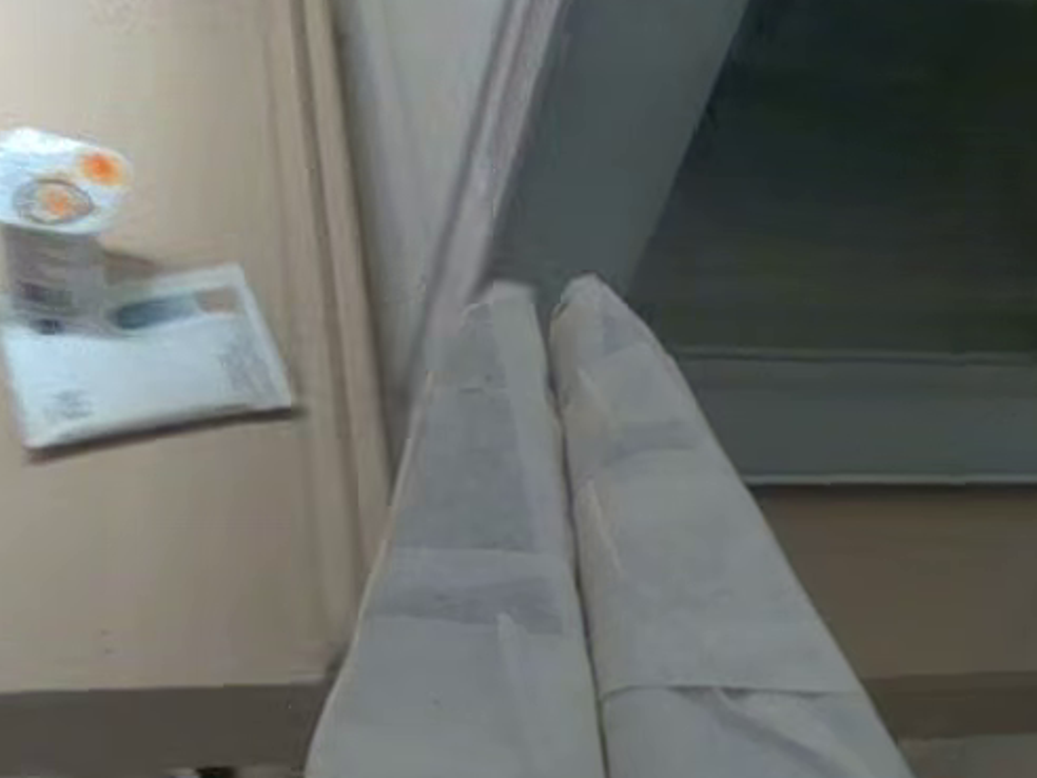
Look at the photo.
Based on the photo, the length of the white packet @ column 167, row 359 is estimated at 0.118 m.
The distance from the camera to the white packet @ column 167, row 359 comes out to 0.623 m.
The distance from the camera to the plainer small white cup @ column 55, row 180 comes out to 0.605 m.
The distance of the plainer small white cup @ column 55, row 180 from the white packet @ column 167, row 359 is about 0.093 m.
